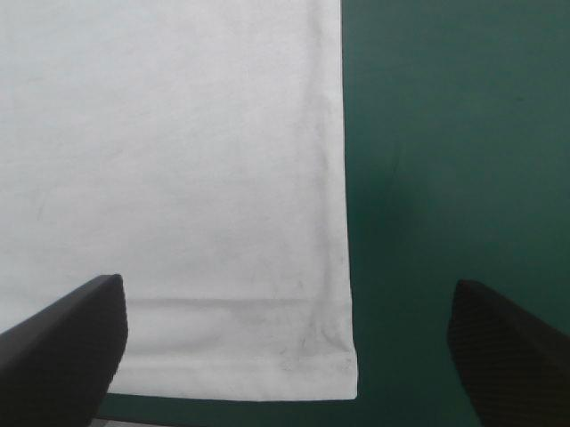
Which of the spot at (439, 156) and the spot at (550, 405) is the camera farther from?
The spot at (439, 156) is the farther one.
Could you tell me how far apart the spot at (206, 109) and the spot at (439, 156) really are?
That's roughly 114mm.
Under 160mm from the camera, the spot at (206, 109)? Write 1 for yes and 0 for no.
0
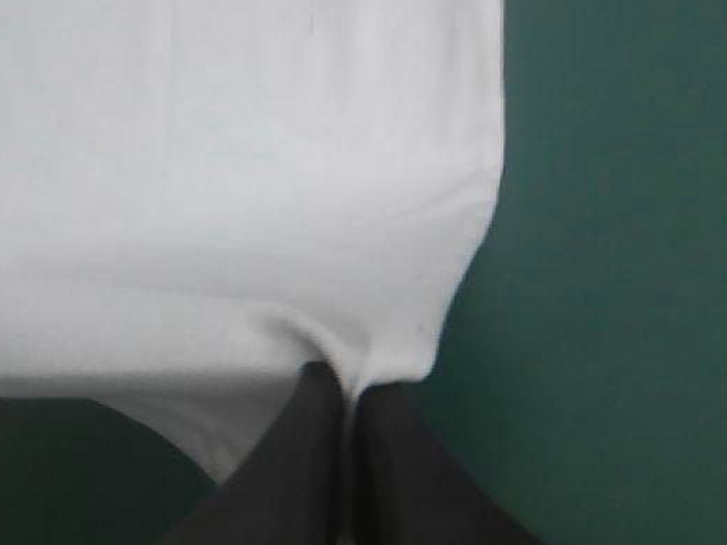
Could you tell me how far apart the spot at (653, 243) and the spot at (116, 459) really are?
That's roughly 265mm.
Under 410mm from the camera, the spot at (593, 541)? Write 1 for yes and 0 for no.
1
